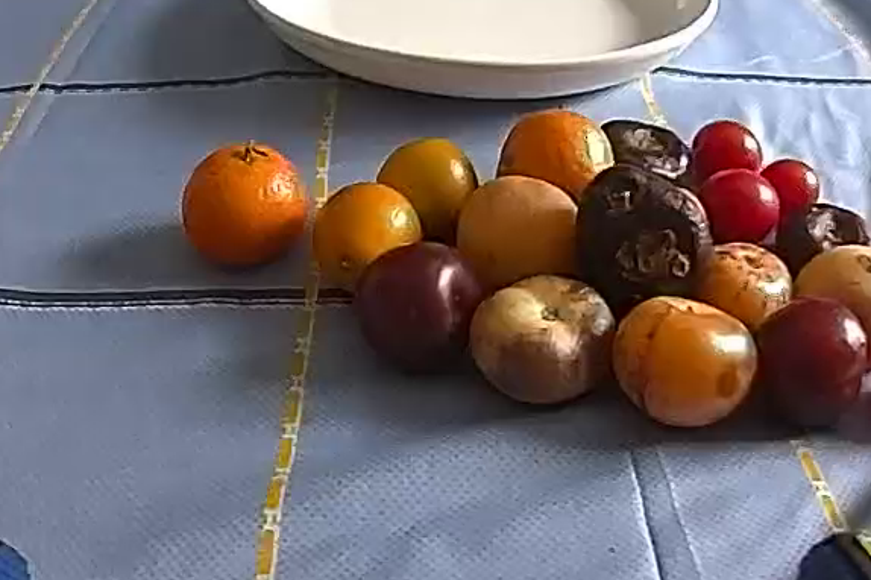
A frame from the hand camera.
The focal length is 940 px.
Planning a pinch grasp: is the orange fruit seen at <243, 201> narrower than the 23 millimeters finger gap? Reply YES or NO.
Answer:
NO
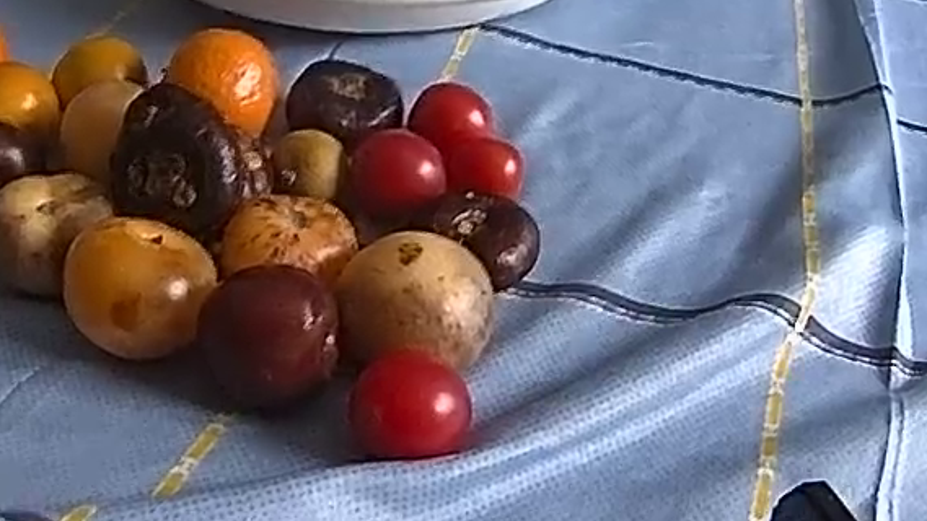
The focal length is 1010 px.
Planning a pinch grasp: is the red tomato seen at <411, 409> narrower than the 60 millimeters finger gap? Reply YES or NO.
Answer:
YES
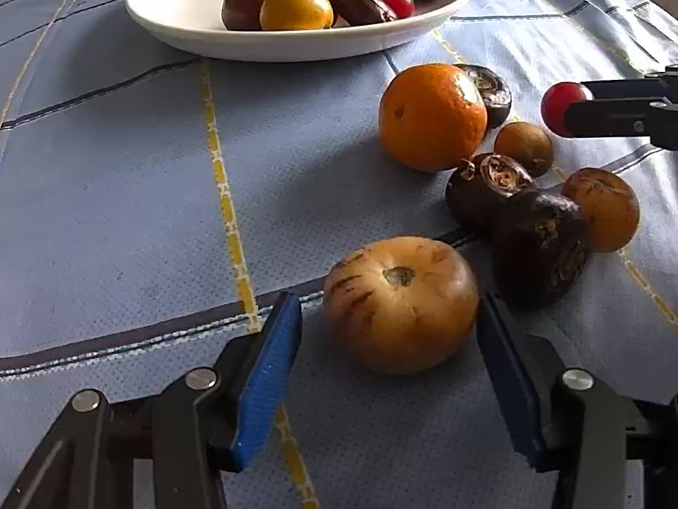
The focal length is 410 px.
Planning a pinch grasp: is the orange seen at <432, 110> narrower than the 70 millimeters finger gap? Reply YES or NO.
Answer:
YES
